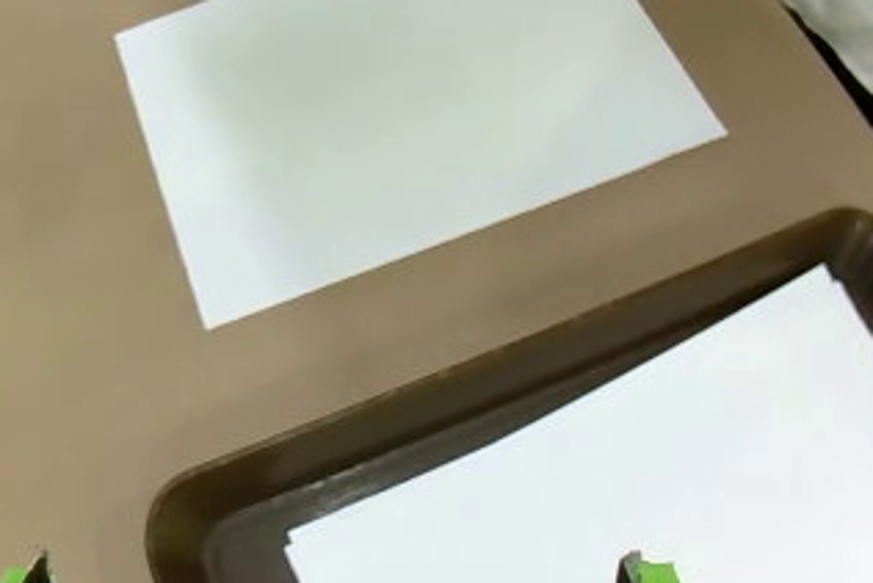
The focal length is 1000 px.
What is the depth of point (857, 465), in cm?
42.0
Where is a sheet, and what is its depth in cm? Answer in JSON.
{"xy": [385, 100], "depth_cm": 54.3}
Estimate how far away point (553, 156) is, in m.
0.52
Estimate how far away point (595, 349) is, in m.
0.46
